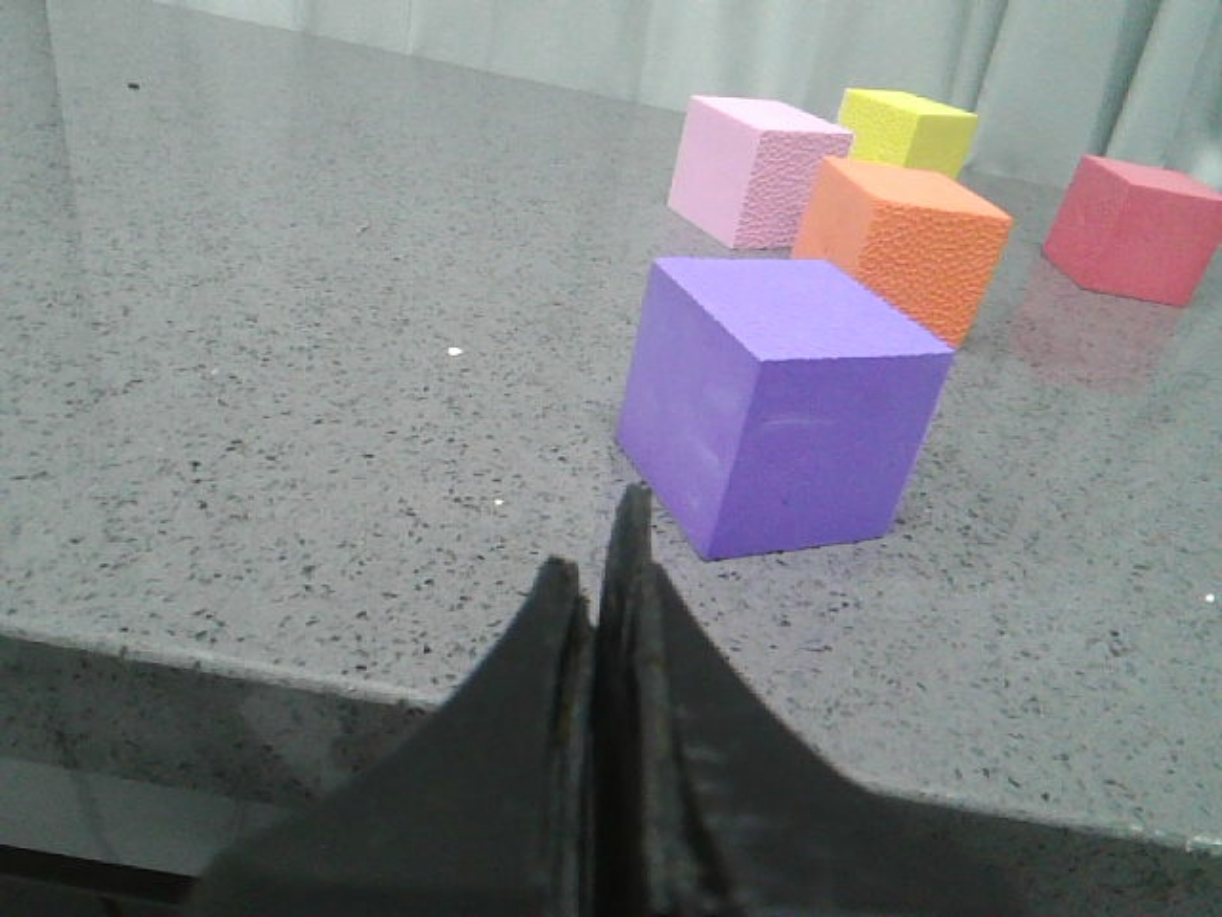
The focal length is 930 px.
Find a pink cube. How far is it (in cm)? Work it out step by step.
Position in the image: (1135, 234)
Opposite edges: (1122, 296), (1147, 166)
Size in pixels = sqrt((1147 - 1122)^2 + (296 - 166)^2) = 132 px
True size: about 7.3 cm
Depth = focal length * true size / size in pixels = 930 * 7.3 / 132 = 51.4 cm
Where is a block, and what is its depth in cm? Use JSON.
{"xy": [783, 392], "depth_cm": 22.2}
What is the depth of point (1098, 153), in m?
0.747
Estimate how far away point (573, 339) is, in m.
0.345
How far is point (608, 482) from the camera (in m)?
0.266
